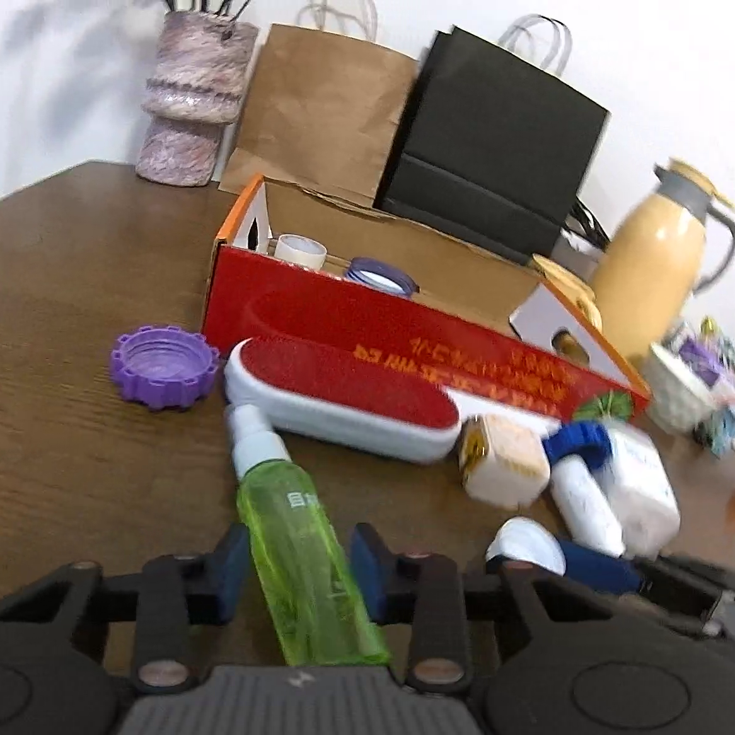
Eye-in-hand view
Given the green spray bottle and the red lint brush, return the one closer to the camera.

Looks like the green spray bottle.

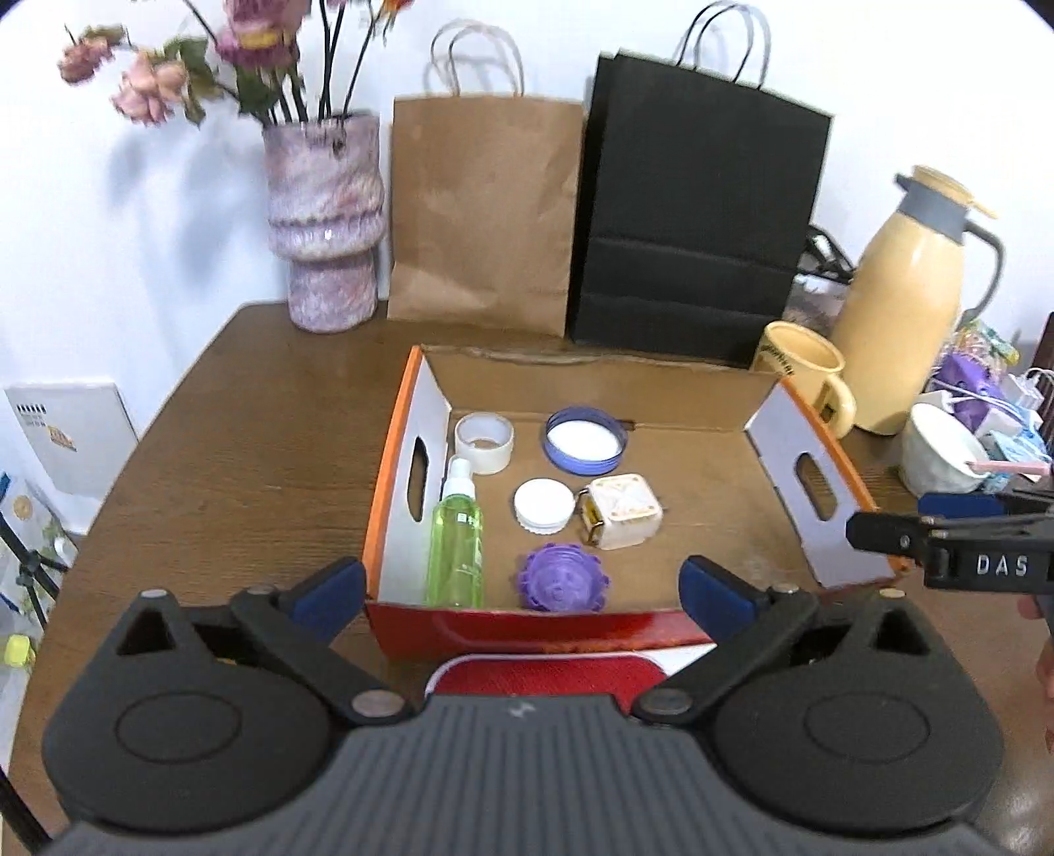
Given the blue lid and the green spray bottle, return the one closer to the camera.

Looks like the green spray bottle.

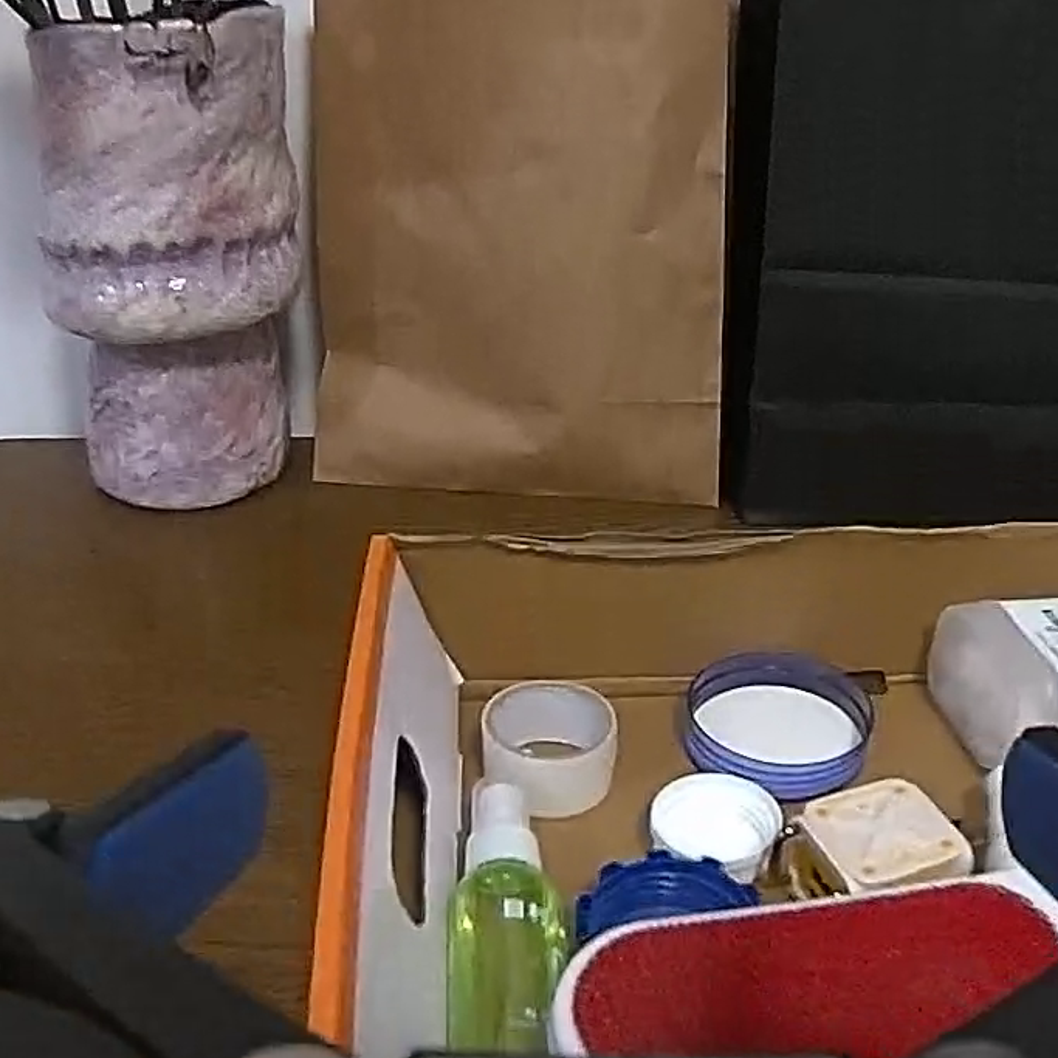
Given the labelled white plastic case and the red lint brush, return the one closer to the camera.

Looks like the red lint brush.

